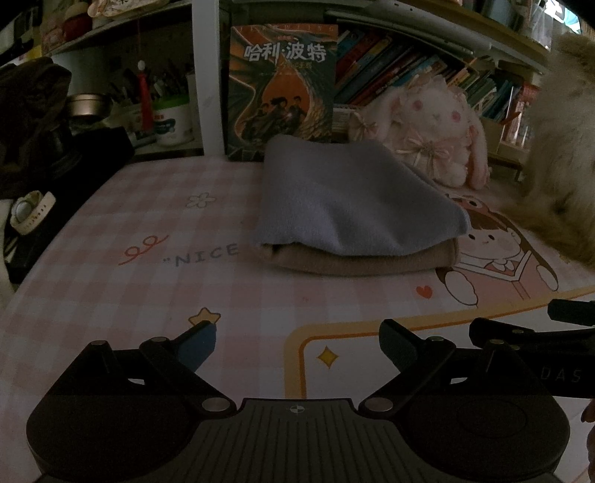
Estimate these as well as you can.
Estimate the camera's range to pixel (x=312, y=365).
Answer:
Roughly 17.8 centimetres.
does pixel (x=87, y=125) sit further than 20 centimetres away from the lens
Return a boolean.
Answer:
true
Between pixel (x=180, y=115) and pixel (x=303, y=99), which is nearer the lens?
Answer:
Pixel (x=303, y=99) sits closer.
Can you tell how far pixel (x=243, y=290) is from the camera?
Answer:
22.8 centimetres from the camera.
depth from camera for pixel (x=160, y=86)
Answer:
The camera is 47.6 centimetres from pixel (x=160, y=86).
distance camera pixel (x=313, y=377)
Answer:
About 17.1 centimetres from the camera.
